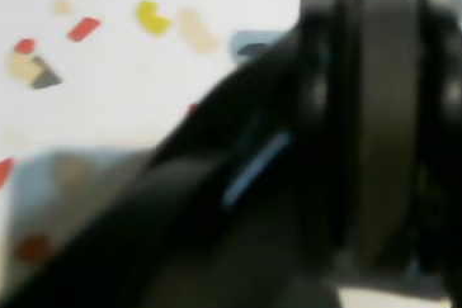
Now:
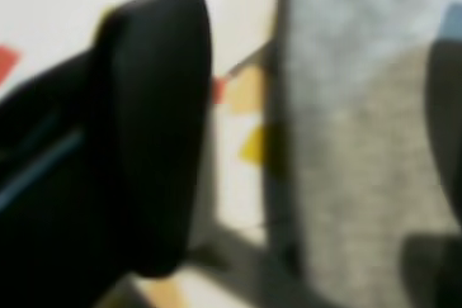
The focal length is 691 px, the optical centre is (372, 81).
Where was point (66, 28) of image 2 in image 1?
out of view
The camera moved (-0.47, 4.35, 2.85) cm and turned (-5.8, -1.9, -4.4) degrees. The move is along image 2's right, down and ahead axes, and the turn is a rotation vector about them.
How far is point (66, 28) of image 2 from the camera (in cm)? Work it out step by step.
In image 1: out of view, so can't triangulate
Estimated depth ~ 14.1 cm
